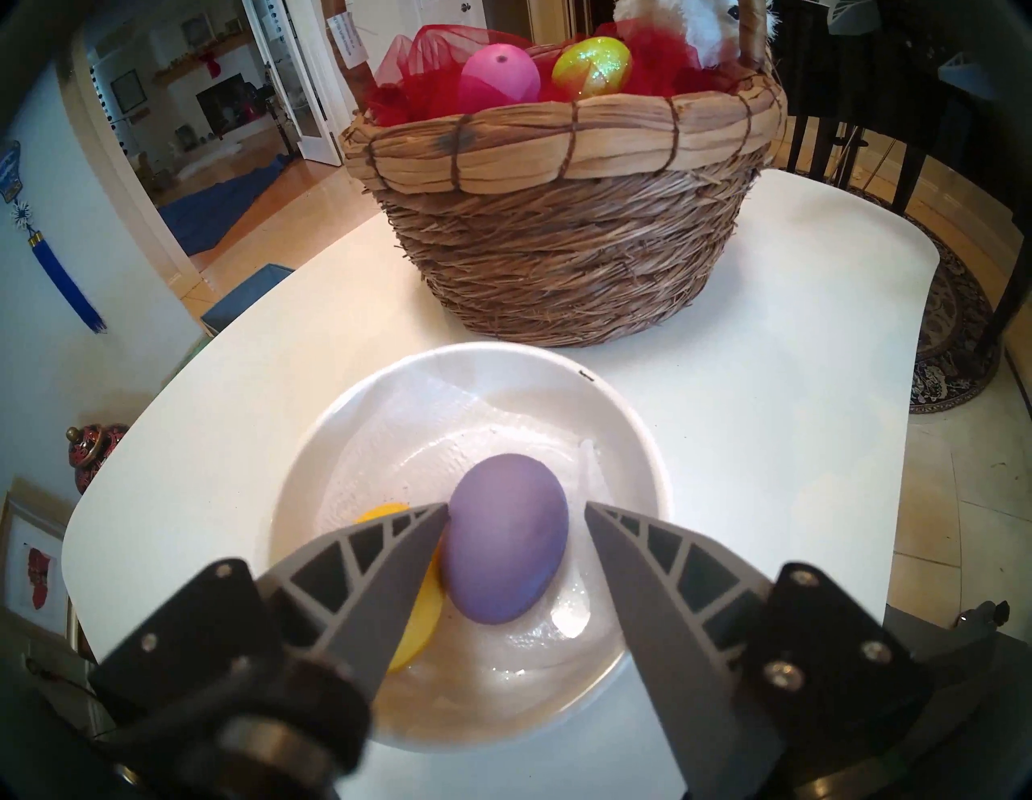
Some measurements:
The real width of the purple easter egg is roughly 1.5 inches.
Relative to the camera, the low white bowl sits at a depth of 5.6 inches.
The camera is separated from the purple easter egg by 4.3 inches.
